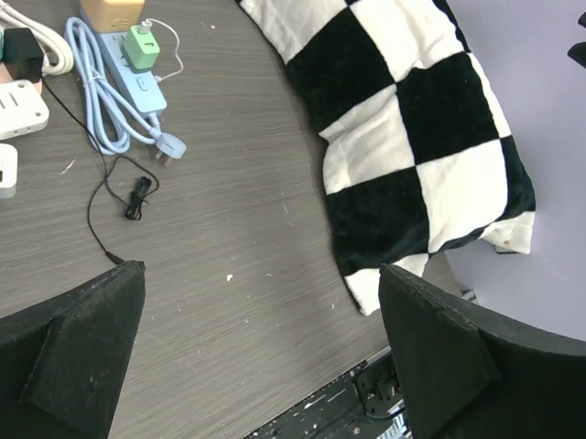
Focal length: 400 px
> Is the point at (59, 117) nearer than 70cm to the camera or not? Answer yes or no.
Yes
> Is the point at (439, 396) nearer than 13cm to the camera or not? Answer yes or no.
Yes
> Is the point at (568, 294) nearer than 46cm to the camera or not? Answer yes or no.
No
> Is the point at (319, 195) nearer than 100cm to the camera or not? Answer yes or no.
Yes
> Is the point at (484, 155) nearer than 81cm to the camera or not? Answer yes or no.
Yes
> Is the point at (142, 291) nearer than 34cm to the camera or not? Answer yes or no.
Yes
